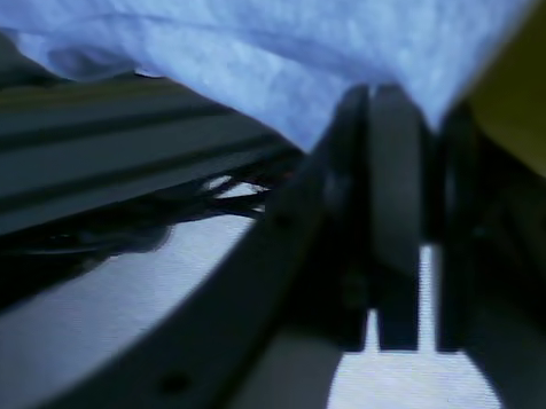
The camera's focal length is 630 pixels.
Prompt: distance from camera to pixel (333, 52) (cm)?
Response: About 13.4 cm from the camera.

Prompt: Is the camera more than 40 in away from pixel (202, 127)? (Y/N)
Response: N

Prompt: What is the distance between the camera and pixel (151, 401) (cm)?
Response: 6.1 cm or so.

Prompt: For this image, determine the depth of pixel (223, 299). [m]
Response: The depth is 0.074 m.

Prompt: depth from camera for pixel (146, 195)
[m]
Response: Depth: 0.409 m.

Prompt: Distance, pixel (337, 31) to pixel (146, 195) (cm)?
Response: They're about 29.3 cm apart.

